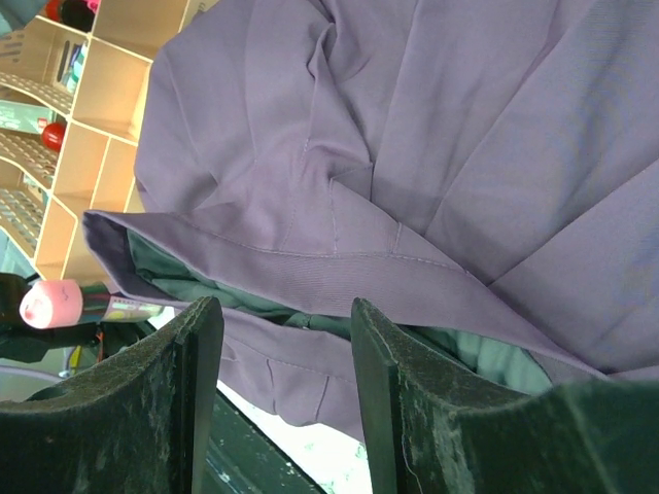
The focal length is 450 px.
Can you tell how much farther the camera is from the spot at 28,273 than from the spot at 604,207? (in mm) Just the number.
417
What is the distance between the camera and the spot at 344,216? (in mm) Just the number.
265
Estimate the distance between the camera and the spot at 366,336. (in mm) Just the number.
113
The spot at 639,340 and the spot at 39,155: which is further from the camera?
spot at 39,155
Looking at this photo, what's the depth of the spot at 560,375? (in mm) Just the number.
225
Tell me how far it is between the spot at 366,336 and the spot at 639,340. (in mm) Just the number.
197
